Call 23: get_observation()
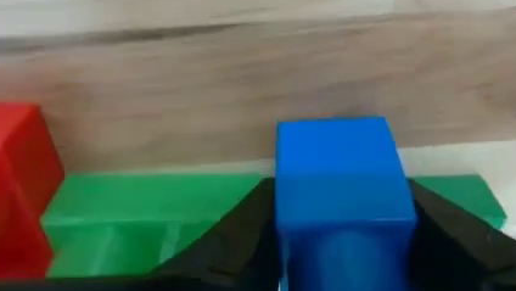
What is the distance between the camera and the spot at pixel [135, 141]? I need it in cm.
12 centimeters
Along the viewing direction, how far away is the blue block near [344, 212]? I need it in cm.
8 centimeters
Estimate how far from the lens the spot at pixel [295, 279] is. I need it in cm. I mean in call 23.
8 centimeters
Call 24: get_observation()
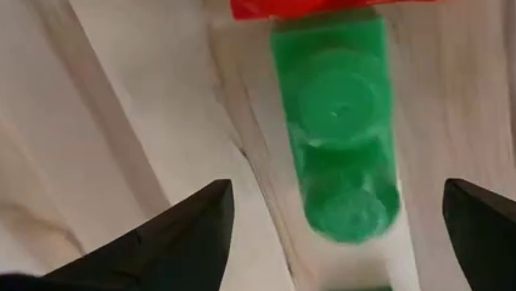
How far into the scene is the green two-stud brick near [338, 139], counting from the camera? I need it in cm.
10 centimeters
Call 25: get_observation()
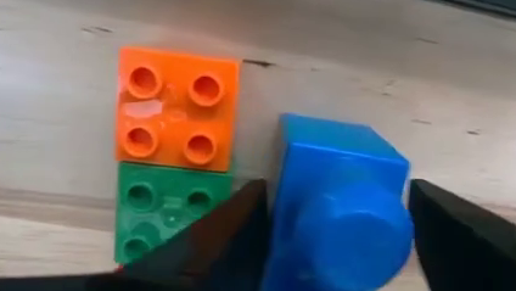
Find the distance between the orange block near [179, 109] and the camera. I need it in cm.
11 centimeters
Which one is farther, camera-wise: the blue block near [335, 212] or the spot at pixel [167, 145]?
the spot at pixel [167, 145]
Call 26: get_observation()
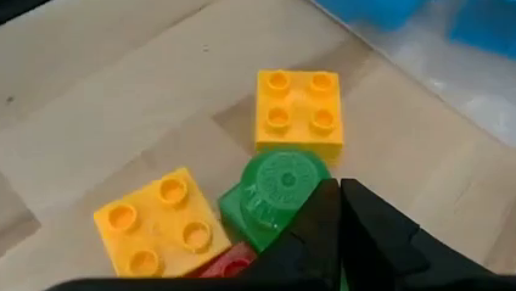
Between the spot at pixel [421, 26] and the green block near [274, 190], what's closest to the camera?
the green block near [274, 190]
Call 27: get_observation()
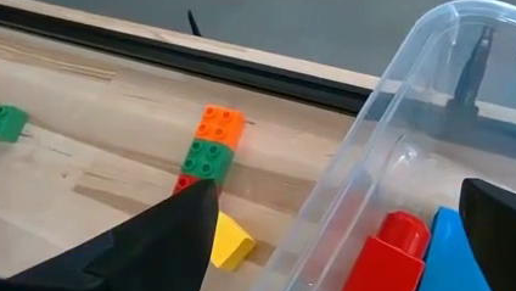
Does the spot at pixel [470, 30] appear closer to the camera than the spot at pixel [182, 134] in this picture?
yes
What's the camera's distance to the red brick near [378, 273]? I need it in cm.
20 centimeters
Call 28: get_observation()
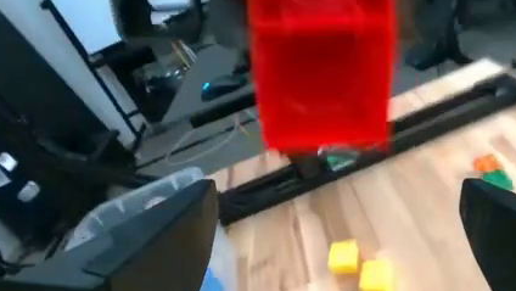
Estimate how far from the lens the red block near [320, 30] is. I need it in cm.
9 centimeters
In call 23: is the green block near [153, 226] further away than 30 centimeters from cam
no
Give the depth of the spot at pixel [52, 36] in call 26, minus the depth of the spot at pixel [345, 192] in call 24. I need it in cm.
8 centimeters
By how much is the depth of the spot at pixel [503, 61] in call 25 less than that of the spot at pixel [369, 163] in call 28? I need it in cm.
53 centimeters
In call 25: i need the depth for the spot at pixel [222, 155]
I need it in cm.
12 centimeters
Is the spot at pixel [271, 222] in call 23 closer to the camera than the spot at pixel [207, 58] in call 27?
yes
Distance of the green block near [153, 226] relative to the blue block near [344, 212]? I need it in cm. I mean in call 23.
6 centimeters
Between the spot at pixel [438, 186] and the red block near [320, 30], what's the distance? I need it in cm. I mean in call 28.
53 centimeters
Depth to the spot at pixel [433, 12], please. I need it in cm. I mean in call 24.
11 centimeters
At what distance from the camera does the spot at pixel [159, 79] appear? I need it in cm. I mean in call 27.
41 centimeters
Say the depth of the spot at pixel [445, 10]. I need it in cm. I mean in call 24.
11 centimeters
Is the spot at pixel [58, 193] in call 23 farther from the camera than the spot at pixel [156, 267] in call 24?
yes
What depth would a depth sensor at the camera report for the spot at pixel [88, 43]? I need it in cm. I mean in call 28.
323 centimeters
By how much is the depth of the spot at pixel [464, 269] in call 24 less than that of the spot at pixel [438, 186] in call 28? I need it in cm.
45 centimeters
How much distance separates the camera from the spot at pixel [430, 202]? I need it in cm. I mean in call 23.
8 centimeters
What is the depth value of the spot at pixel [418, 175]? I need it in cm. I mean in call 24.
14 centimeters
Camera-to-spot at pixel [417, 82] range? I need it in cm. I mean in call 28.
256 centimeters
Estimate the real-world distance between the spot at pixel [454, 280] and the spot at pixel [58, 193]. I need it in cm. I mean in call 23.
11 centimeters
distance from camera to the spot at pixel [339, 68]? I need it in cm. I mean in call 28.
9 centimeters
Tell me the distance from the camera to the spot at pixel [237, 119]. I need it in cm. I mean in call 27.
35 centimeters
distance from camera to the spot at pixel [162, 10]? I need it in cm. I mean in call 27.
173 centimeters
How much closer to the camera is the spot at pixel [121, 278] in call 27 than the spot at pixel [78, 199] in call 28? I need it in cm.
59 centimeters
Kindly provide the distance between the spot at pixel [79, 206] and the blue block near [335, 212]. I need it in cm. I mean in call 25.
10 centimeters
